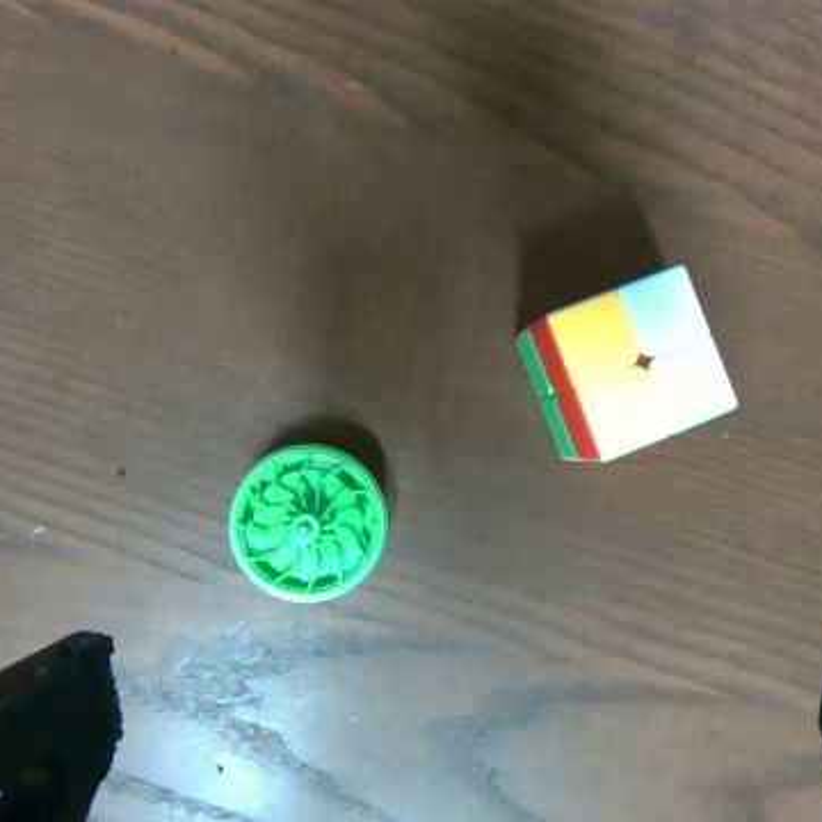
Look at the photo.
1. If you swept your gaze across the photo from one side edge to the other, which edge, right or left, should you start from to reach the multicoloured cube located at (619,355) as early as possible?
Right
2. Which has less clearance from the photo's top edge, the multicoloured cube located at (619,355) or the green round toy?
The multicoloured cube
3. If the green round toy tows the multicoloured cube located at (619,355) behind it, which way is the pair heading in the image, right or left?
Left
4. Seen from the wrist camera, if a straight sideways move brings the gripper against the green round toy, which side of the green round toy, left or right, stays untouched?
Left
